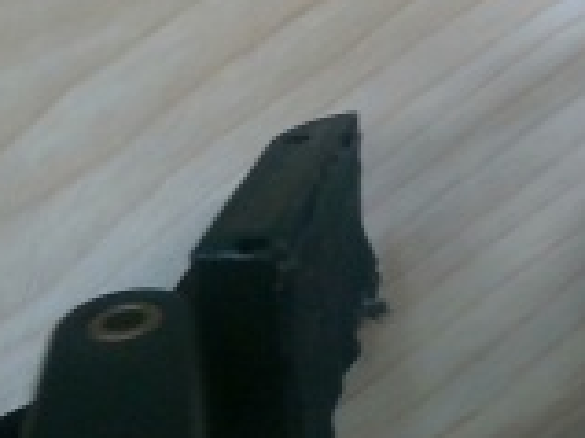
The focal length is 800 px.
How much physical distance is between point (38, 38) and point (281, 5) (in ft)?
0.137

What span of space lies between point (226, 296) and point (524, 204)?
6.3cm

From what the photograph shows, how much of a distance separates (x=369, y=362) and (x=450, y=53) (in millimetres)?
54

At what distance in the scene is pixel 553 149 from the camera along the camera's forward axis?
4.87 inches

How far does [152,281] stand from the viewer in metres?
0.126

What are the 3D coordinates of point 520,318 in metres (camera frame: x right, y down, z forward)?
(0.033, 0.015, 0.113)

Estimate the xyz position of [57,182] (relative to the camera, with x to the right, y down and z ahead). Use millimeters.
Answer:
(-36, -6, 136)

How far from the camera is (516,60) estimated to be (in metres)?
0.131

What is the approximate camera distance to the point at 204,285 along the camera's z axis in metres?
0.075

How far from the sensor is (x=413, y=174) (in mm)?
126

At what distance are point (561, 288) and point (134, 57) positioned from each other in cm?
8.2

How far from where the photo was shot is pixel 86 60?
0.145 meters

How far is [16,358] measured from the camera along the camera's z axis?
12.6cm

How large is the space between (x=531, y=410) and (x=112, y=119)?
0.081 metres

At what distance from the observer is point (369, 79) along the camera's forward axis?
0.443 ft

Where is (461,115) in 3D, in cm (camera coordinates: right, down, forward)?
(2.8, -1.7, 12.9)

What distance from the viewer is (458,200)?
0.123 meters
